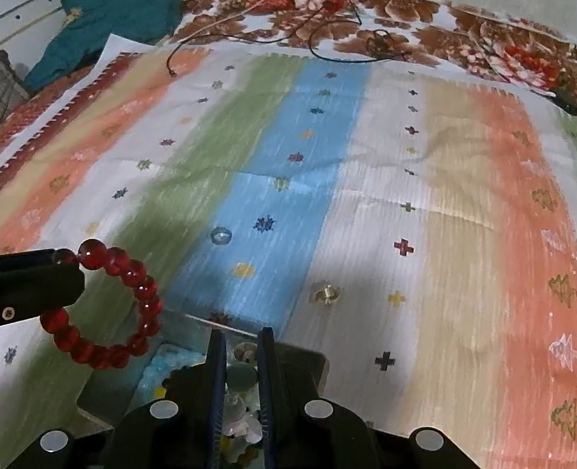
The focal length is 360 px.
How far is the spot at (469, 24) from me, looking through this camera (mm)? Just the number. 688
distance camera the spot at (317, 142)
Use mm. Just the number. 458
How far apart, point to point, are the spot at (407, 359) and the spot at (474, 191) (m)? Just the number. 0.232
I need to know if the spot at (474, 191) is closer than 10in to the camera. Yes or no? no
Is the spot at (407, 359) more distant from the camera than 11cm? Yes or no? yes
